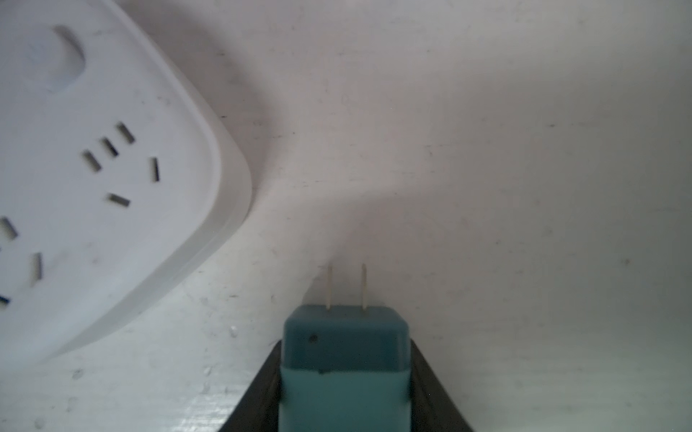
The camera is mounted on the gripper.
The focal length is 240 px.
Input: Can you tell how far point 268,275 is from the camera?
Output: I'd estimate 99 mm.
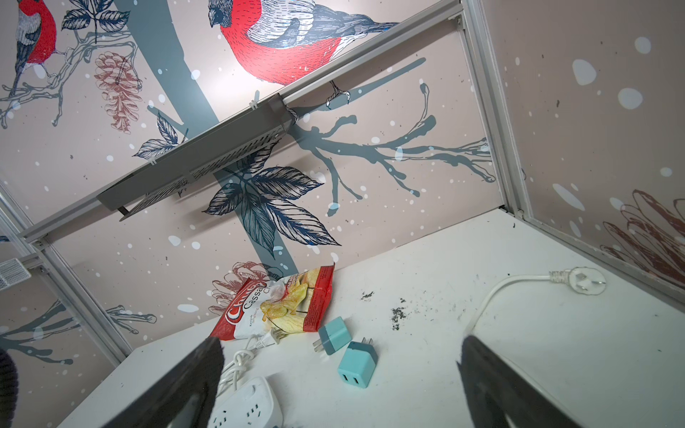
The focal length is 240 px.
Input: Can you tell how far point 234,147 is from the camera?
Output: I'd estimate 439 mm.
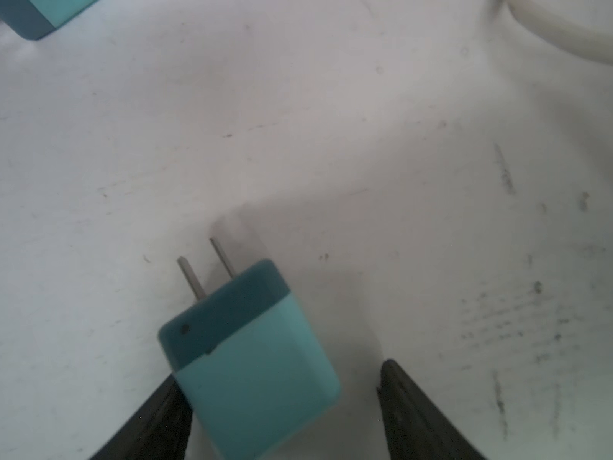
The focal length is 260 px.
Input: Can you tell how far point 471,117 is from the camera?
Output: I'd estimate 117 mm.
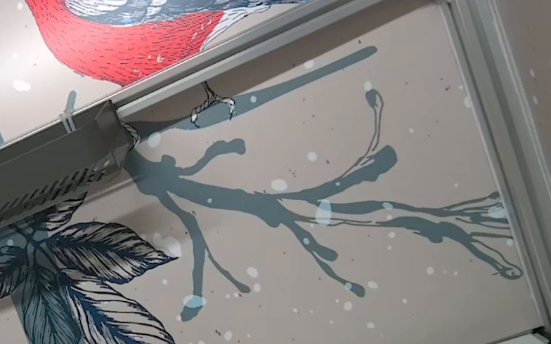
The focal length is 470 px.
Input: Can you tell how far point 316,72 is from the camera?
Output: I'd estimate 626 mm.
